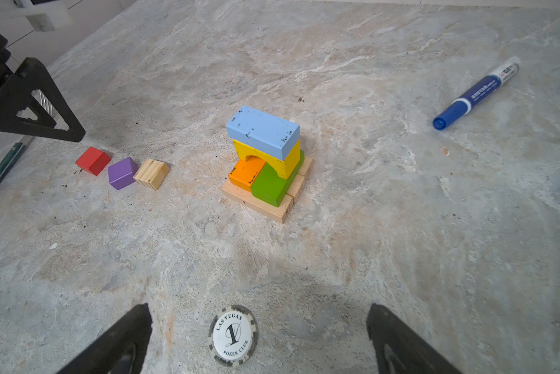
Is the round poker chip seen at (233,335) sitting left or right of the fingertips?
Left
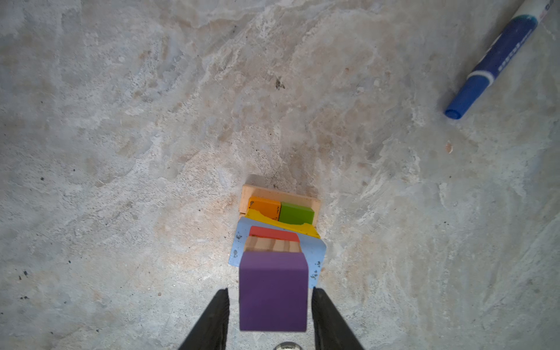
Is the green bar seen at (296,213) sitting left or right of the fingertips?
Right
